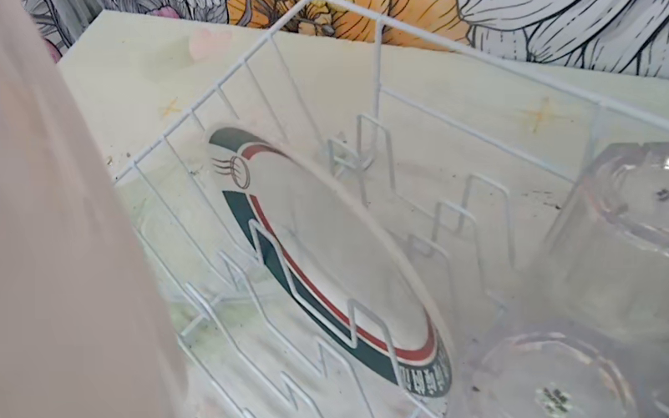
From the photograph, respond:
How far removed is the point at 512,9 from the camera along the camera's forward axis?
497 mm

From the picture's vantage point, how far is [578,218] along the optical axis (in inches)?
11.38

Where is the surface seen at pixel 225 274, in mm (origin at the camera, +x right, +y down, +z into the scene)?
(-87, 49, 424)

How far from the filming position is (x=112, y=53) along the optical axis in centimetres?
62.3

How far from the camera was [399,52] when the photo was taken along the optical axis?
53.7 centimetres

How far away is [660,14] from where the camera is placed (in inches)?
18.04

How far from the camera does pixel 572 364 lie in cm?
24.2

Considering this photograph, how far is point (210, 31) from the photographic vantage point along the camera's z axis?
2.005 feet

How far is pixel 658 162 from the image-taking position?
0.292m

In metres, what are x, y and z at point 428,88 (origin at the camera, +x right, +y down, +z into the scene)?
(0.072, -0.093, 0.503)

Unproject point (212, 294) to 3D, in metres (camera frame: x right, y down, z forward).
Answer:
(-0.095, 0.063, 0.416)

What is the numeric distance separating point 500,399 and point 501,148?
0.829 feet

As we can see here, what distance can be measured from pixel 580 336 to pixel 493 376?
39 millimetres

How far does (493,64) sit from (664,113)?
0.403 ft

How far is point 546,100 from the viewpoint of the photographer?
0.475m

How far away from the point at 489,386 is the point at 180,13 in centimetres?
57.1
